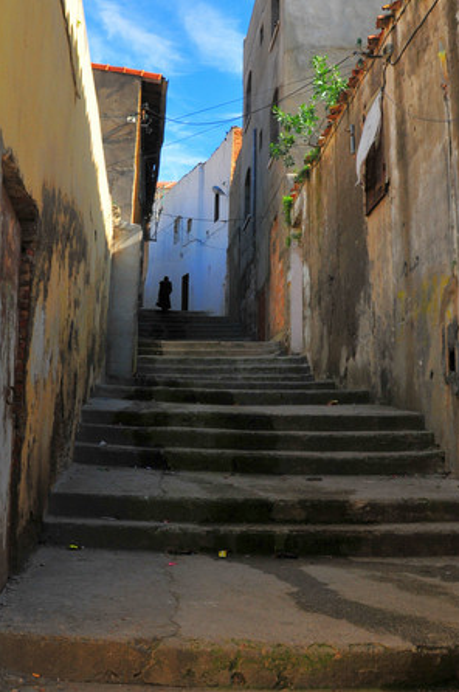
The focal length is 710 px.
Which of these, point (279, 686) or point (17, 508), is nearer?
point (279, 686)

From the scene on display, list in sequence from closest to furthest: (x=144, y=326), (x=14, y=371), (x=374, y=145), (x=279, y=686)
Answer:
(x=279, y=686) < (x=14, y=371) < (x=374, y=145) < (x=144, y=326)

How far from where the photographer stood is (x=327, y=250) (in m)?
9.71

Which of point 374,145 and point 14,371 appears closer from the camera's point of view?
point 14,371

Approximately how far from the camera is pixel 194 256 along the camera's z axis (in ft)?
100.0

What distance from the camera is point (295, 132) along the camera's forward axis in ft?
44.3

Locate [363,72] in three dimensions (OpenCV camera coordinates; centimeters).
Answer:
(152, -310, 788)

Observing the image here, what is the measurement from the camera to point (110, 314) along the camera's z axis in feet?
29.5

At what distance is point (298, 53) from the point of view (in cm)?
1386

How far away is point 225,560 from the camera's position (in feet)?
13.8

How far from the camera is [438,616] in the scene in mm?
3244

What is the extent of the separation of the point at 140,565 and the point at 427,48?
15.8 ft

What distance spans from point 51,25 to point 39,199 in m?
1.07

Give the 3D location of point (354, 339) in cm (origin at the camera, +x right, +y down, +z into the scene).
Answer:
(145, -9, 832)

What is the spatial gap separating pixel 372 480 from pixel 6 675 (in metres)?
3.35

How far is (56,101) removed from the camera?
13.5 ft

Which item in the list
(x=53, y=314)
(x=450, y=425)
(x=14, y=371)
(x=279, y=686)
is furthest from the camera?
(x=450, y=425)

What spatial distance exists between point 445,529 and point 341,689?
72.2 inches

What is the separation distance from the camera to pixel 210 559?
166 inches

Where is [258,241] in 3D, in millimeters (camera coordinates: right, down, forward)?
(680, -2495, 16798)

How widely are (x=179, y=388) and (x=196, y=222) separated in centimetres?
2337

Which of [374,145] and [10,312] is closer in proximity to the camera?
[10,312]

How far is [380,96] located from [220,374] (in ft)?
12.7
